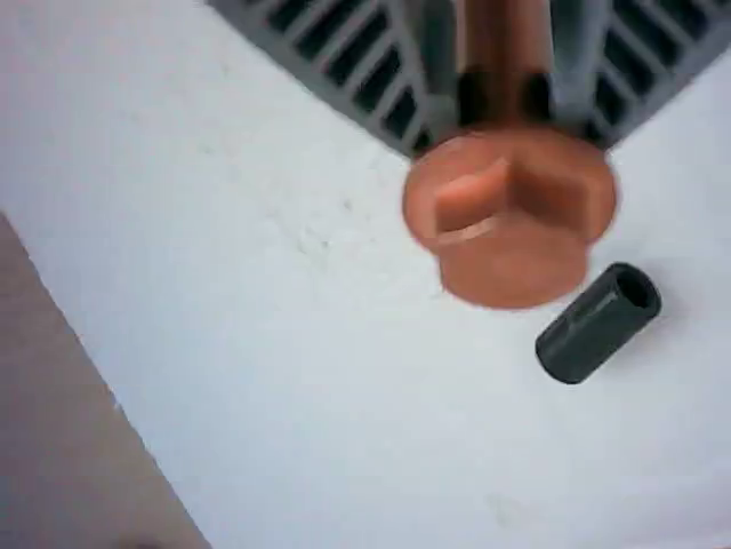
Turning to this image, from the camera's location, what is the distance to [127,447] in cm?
23.0

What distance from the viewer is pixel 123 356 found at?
243mm

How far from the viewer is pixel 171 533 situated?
22.4 centimetres
